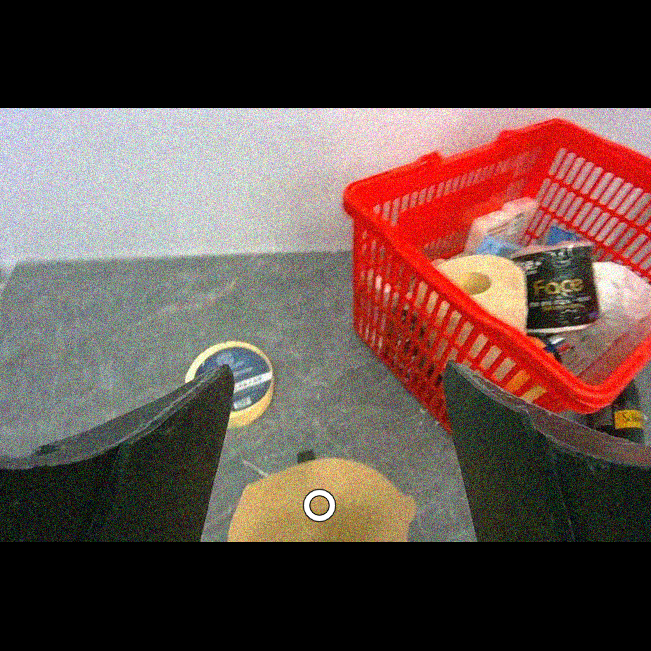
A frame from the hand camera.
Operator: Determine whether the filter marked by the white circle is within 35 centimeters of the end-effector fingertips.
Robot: Yes
